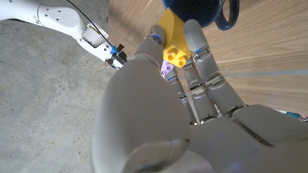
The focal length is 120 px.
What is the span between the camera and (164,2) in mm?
182

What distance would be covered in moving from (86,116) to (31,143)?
315 mm

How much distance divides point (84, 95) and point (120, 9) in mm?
591

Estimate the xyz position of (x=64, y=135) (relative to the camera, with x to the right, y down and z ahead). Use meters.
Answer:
(-0.582, 0.295, 0.789)

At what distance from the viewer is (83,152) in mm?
838

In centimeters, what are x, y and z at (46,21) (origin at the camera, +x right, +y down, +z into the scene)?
(-32.3, -17.8, 39.0)

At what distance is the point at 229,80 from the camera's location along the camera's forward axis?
48.1 centimetres

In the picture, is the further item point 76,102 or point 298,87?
point 76,102

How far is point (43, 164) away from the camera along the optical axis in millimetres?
754

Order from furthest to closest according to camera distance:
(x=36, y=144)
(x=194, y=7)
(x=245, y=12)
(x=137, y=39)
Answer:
(x=36, y=144)
(x=137, y=39)
(x=245, y=12)
(x=194, y=7)

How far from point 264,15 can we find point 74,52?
90.2 cm

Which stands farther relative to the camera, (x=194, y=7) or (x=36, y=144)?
(x=36, y=144)

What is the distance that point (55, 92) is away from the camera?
0.760 metres

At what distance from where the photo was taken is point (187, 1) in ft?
0.648

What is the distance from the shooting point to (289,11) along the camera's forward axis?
200 mm

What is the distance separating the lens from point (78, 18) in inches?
15.36

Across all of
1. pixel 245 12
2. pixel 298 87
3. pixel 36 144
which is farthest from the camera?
pixel 36 144

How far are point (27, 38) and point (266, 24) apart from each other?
1025mm

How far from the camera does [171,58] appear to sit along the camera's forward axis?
128mm

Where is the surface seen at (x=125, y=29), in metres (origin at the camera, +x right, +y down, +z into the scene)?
(-0.131, -0.241, 0.583)

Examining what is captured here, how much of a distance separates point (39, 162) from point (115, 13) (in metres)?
0.925

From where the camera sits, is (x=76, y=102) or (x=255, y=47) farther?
(x=76, y=102)

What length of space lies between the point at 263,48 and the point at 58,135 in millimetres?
1070
